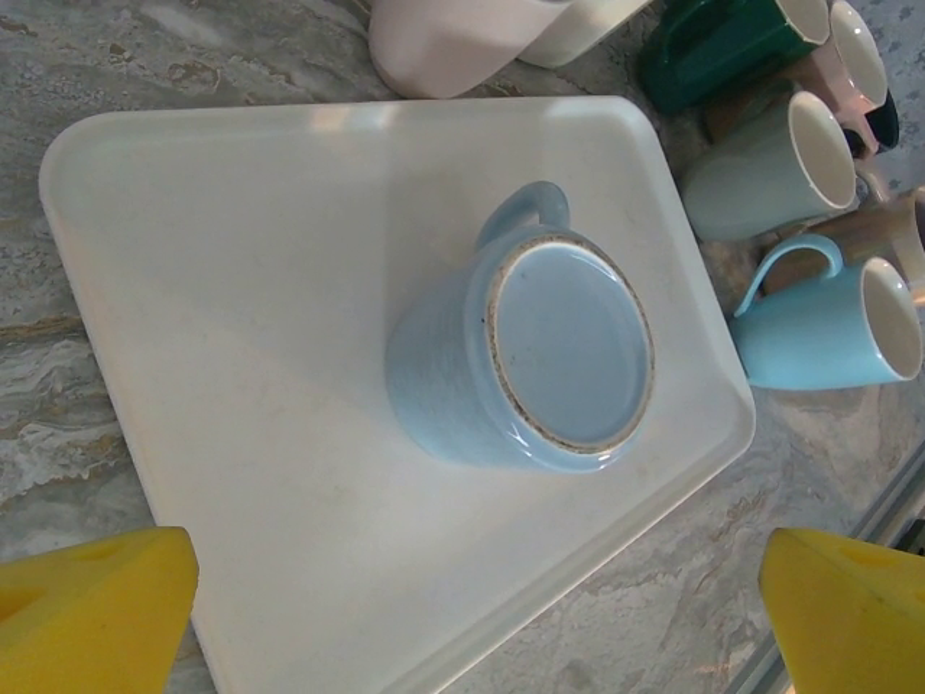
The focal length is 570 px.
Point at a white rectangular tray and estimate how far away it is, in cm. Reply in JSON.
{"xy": [247, 289], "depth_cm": 24.5}
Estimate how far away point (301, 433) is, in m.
0.245
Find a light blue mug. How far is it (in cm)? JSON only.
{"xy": [535, 354], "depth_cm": 21.8}
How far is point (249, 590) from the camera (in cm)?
22.0
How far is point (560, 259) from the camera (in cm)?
23.4
